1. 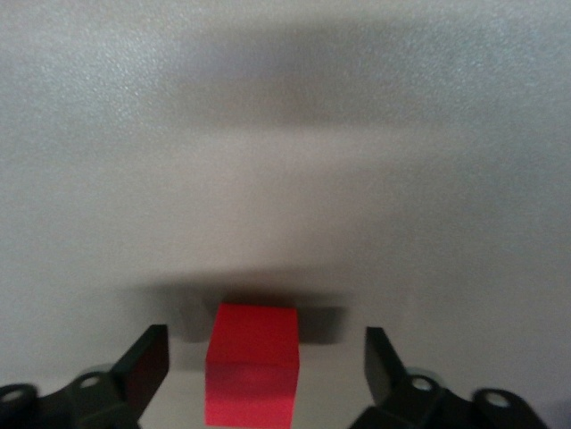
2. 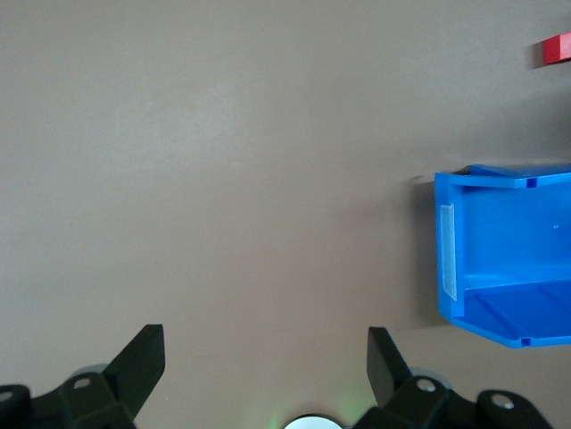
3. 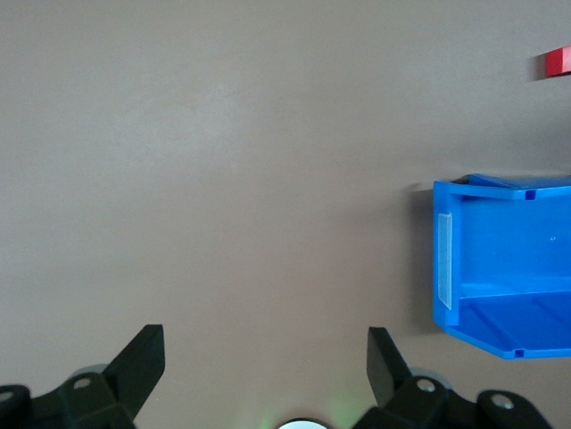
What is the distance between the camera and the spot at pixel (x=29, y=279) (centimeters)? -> Close to 65.7 cm.
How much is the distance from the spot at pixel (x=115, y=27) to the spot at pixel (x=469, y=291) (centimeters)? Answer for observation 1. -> Somewhere around 17.0 cm.
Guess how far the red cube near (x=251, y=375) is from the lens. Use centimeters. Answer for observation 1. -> 12.6 cm, roughly.
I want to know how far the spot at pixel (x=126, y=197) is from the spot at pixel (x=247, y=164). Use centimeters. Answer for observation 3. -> They're about 22.5 cm apart.
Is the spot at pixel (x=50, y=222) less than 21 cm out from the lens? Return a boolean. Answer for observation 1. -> true
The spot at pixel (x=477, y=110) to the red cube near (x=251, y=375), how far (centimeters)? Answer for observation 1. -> They're about 12.5 cm apart.
